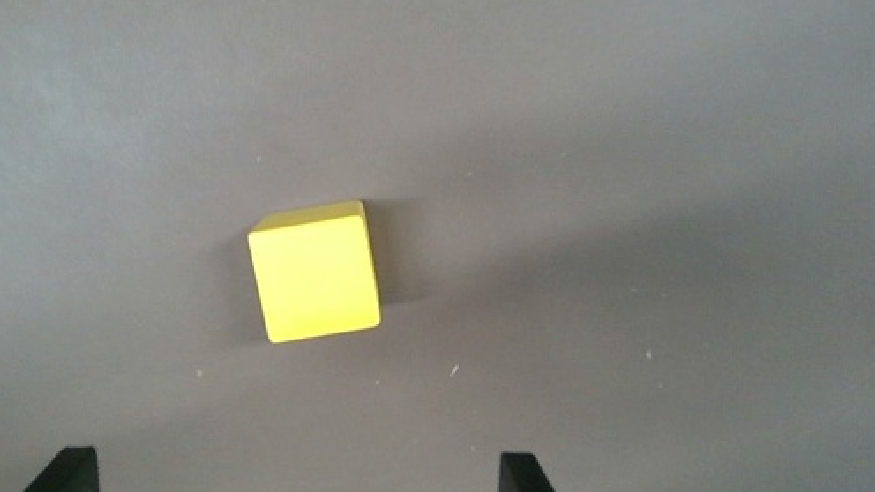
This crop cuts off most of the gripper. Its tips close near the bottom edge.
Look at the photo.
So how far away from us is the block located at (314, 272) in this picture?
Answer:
around 29.0 cm
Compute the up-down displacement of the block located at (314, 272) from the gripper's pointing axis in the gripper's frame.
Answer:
up: 2.3 cm
